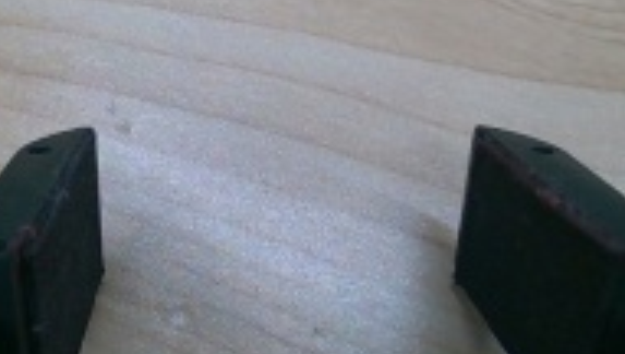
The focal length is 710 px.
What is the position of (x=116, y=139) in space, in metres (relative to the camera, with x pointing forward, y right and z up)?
(0.123, -0.035, 0.007)

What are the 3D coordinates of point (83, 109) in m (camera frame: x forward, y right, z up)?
(0.125, -0.042, 0.012)

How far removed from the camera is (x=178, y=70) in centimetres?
13.1

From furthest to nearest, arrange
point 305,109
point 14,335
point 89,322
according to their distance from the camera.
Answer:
point 305,109
point 89,322
point 14,335

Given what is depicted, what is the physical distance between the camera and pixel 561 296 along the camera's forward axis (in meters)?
0.079

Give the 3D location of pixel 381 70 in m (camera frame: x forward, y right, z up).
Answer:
(0.135, 0.012, 0.020)

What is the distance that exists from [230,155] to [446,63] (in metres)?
0.045

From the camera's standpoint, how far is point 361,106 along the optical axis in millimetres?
131

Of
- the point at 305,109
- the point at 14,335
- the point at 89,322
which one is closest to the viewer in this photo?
the point at 14,335

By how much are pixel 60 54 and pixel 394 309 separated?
3.02 inches

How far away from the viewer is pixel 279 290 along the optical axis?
11.3 cm

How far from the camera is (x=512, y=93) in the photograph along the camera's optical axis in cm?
13.5

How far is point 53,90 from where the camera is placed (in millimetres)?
127

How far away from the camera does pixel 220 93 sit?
0.129m

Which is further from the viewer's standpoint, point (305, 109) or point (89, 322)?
point (305, 109)

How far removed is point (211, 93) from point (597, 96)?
0.231ft

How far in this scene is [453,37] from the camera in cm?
14.0

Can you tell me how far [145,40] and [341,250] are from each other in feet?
0.181

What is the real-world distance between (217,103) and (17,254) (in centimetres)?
6.8

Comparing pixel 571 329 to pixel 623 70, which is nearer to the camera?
pixel 571 329

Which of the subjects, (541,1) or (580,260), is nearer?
(580,260)

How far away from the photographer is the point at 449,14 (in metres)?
0.142

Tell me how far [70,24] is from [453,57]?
0.074 metres
